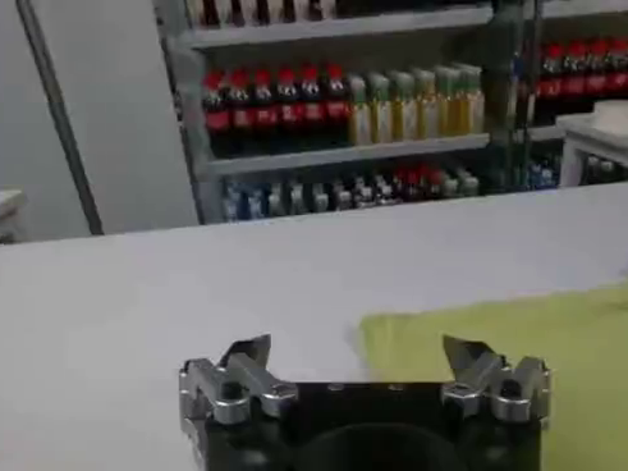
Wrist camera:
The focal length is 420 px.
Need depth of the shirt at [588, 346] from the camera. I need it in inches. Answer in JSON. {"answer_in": 12.4}
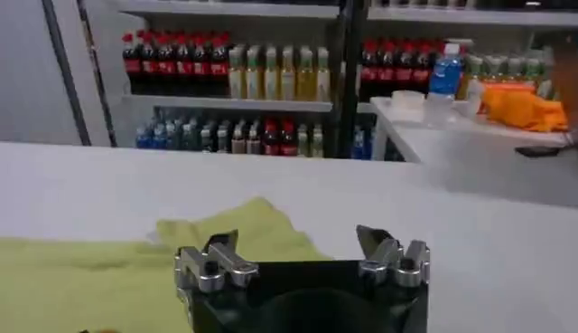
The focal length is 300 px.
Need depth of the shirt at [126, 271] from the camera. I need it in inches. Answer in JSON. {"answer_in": 12.1}
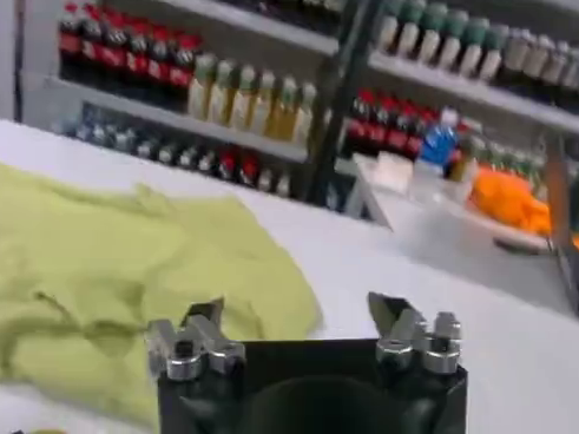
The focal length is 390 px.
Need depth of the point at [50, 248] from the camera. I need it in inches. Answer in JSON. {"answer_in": 13.9}
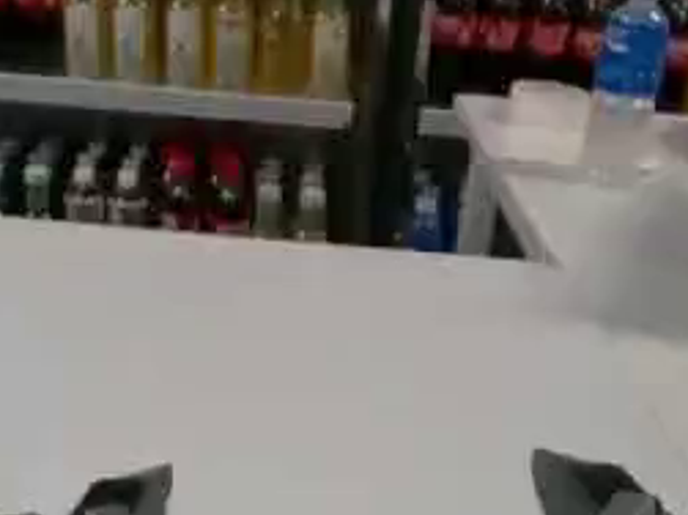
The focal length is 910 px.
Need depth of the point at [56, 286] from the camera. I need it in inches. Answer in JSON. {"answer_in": 22.7}
